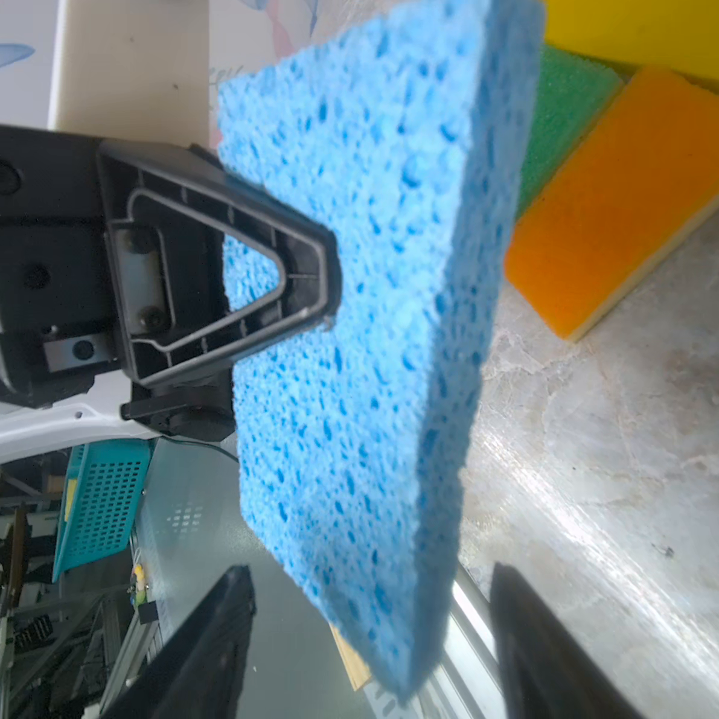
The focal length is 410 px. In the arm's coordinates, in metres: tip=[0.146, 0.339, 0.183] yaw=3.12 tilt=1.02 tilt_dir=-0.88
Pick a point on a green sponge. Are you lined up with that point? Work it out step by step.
Green sponge: pixel (561, 101)
Spot straight below the gripper: (364, 588)
Error right in the image: about 0.013 m
Error up in the image: about 0.211 m
Image right, in the arm's axes = (cos(yaw), sin(yaw)) = (cos(3.12), sin(3.12)) = (-1.000, 0.022)
Image up, in the arm's axes = (-sin(yaw), cos(yaw)) = (-0.022, -1.000)
Move = error right * image right + error up * image up = 0.013 * (-1.000, 0.022) + 0.211 * (-0.022, -1.000) = (-0.018, -0.211) m
Goal = tip + move = (0.146, 0.339) + (-0.018, -0.211) = (0.128, 0.128) m
Distance to move = sqrt((-0.018)^2 + (-0.211)^2) = 0.212 m
Lined up (within 0.02 m)? 0.212 >= 0.02, so no
